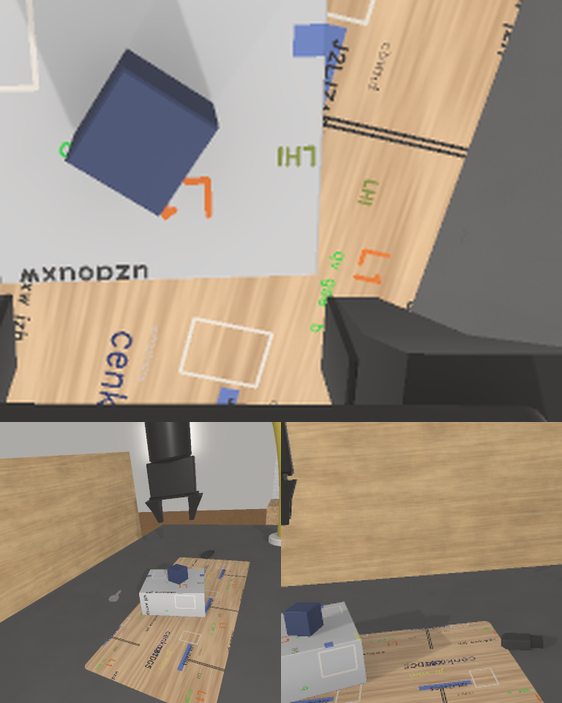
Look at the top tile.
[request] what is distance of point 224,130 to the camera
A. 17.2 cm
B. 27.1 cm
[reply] B.
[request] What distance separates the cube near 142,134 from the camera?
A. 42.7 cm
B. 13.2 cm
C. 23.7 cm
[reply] C.
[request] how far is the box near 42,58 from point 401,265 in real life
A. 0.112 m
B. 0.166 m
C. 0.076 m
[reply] B.
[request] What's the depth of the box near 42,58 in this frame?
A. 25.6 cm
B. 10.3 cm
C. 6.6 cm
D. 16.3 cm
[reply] A.
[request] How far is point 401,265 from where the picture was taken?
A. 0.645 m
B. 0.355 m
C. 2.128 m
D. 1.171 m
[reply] B.
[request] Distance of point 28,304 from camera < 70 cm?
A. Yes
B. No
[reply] A.
